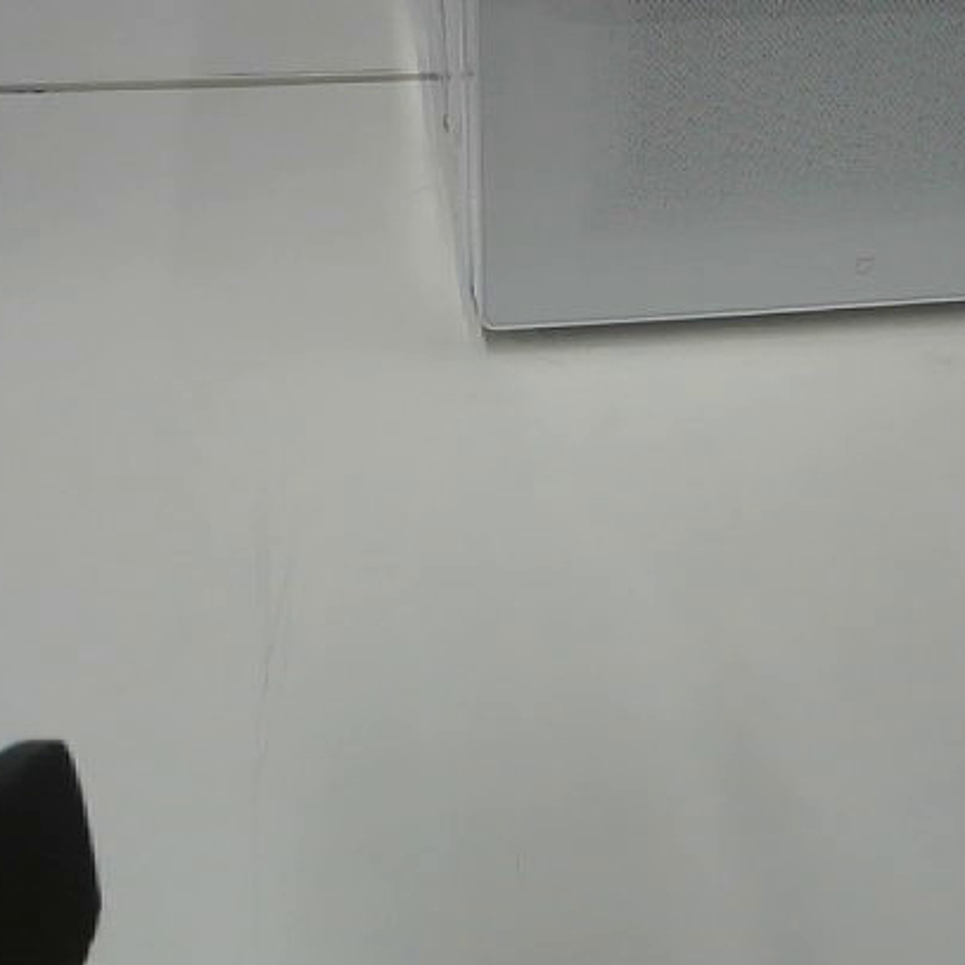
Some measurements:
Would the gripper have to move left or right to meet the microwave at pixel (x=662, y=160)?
Right.

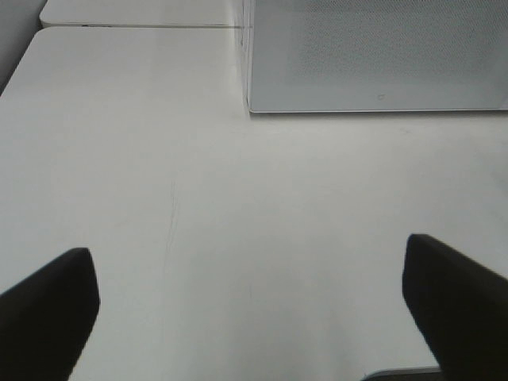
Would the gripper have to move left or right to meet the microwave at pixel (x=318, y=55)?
Right.

